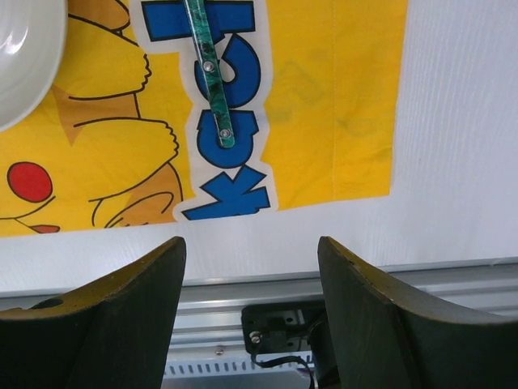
range to the cloth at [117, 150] = 235 millimeters
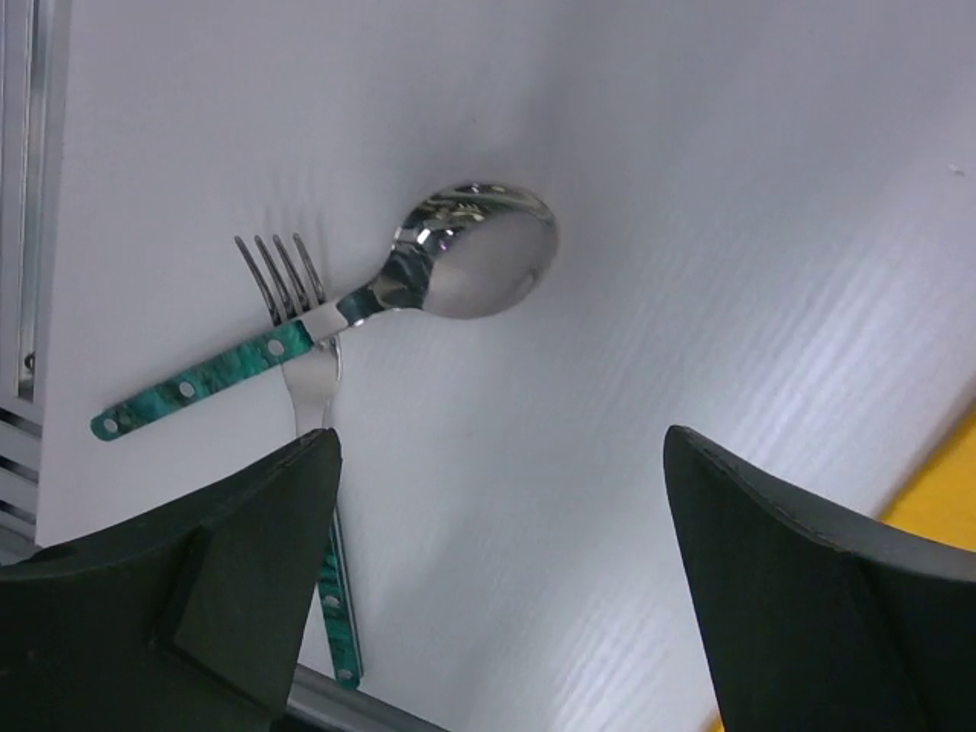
range to the fork = 228 millimeters
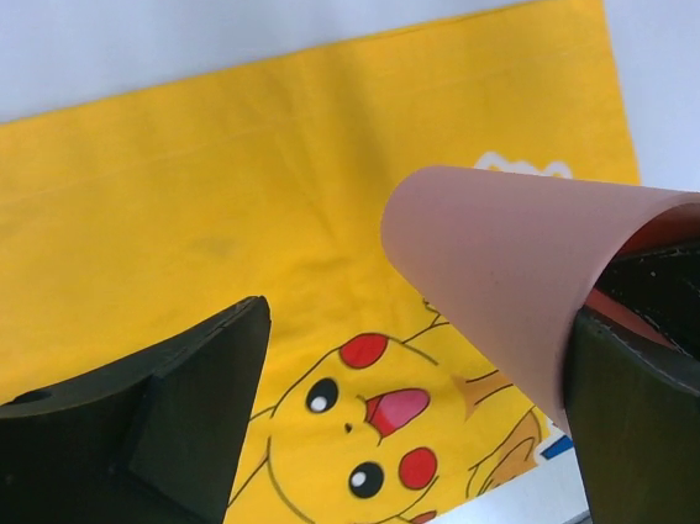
range to the yellow cloth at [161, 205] = 313 millimeters
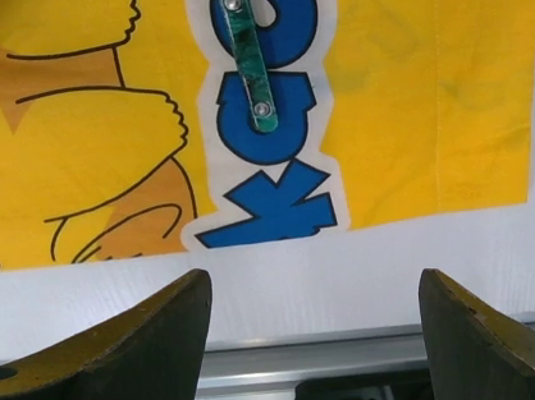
range to the cloth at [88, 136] = 230 millimeters
